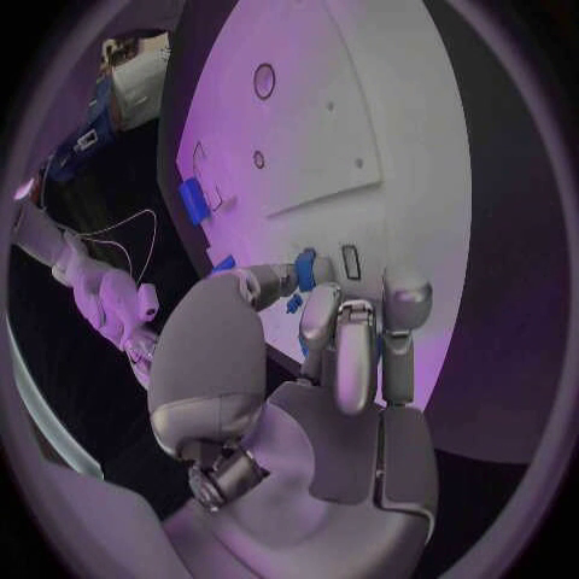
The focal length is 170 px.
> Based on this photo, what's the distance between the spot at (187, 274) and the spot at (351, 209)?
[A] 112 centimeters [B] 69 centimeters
[B]
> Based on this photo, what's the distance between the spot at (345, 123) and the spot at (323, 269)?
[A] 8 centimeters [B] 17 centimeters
[A]
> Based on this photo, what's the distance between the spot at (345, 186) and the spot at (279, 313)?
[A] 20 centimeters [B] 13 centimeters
[A]
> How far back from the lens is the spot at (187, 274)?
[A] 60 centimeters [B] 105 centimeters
[A]
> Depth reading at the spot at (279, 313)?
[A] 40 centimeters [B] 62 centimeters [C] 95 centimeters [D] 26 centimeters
[D]
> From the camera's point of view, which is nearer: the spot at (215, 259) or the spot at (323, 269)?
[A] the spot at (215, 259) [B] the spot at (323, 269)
[B]
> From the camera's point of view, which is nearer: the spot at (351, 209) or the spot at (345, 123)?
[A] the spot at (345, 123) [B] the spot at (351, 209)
[A]
